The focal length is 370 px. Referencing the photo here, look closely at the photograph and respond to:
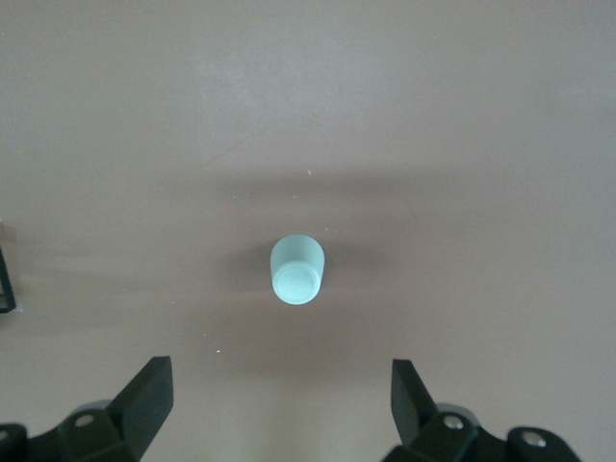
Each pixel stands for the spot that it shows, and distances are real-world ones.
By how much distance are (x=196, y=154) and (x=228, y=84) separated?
96mm

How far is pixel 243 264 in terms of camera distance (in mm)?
520

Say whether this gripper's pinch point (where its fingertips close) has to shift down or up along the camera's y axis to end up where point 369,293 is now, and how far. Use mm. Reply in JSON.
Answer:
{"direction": "down", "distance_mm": 27}

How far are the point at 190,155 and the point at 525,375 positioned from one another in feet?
1.968

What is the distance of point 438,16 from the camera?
17.26 inches

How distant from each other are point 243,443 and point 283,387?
12.8 cm

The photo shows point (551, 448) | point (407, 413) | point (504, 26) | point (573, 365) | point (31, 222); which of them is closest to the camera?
point (551, 448)

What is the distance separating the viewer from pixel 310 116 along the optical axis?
0.467m

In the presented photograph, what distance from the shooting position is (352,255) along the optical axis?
520 millimetres

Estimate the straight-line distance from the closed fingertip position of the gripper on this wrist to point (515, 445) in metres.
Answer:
0.094

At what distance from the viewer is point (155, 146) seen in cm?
47.3

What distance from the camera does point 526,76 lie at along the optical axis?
45.9 cm

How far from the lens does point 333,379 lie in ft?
1.892

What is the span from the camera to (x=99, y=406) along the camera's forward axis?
0.572 meters

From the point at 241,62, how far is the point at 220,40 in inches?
1.29

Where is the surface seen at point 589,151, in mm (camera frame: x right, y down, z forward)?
(368, -107, 486)

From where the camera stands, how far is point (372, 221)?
507 millimetres

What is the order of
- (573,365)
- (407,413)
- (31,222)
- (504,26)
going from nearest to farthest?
(407,413), (504,26), (31,222), (573,365)

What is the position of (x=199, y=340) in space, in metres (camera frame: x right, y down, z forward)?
(-0.164, 0.160, 0.552)

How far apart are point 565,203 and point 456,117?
198mm

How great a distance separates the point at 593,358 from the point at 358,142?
500 mm

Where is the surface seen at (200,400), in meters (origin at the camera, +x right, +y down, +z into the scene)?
(-0.172, 0.265, 0.581)

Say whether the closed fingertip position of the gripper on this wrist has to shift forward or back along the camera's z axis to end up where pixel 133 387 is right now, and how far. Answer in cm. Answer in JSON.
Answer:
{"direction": "back", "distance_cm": 3.9}

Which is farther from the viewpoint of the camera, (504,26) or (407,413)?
(504,26)

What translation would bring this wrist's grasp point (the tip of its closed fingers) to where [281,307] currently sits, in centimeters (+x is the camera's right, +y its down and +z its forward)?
(-3.1, 4.9, 37.6)

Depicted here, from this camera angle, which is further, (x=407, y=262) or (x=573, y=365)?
(x=573, y=365)
